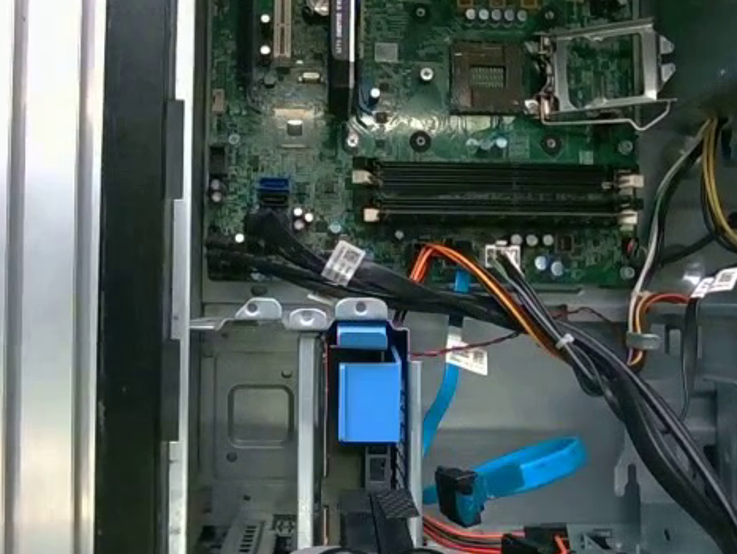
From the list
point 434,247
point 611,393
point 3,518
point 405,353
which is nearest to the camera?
point 405,353

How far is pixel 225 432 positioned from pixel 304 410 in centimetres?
16.2

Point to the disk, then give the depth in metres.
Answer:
(367, 399), 0.210 metres

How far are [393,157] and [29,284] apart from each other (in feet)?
0.734

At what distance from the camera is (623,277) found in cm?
36.3

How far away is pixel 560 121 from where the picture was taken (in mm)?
363

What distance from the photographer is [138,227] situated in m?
0.189

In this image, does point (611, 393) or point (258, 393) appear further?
point (258, 393)

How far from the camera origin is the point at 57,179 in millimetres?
359

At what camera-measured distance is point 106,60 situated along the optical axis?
189 millimetres

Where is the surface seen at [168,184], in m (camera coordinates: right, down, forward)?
(-0.063, -0.029, 0.195)

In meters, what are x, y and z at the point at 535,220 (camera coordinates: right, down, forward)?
(0.091, -0.031, 0.350)

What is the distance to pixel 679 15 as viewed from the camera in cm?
33.9

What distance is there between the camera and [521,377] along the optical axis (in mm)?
375

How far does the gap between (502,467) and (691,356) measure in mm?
117

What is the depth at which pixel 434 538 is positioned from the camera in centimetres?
26.6

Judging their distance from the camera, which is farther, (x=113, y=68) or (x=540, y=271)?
(x=540, y=271)

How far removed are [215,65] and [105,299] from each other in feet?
0.675
